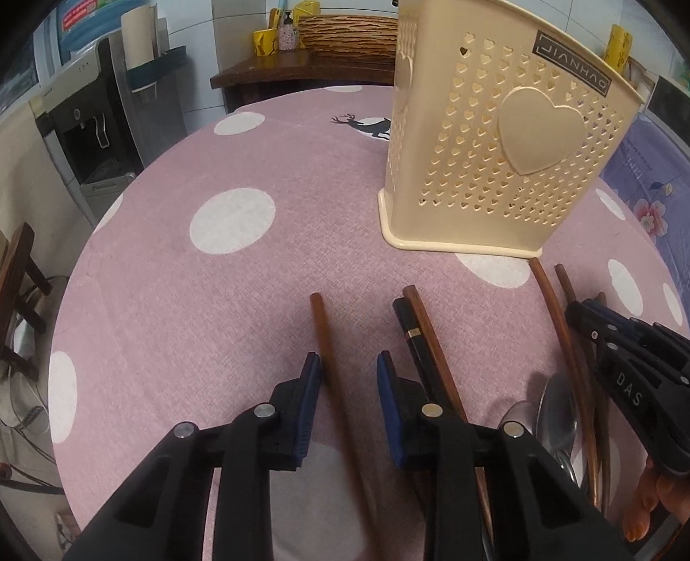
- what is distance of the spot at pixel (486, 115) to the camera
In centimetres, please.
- It's roughly 9.2 centimetres from the lens.
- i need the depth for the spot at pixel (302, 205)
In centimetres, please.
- 19.3 centimetres or so.
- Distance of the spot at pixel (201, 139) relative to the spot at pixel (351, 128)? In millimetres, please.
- Approximately 184 millimetres.
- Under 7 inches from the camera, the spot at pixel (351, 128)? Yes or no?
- No
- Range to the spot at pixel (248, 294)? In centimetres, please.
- Approximately 14.9 centimetres.
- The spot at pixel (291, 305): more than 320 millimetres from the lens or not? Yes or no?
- No
